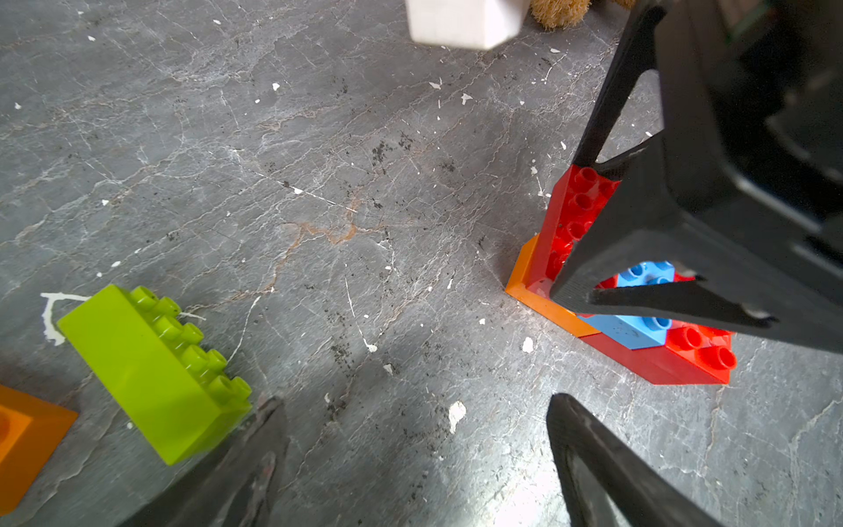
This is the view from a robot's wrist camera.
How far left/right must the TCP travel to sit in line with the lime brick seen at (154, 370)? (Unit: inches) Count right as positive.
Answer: -4
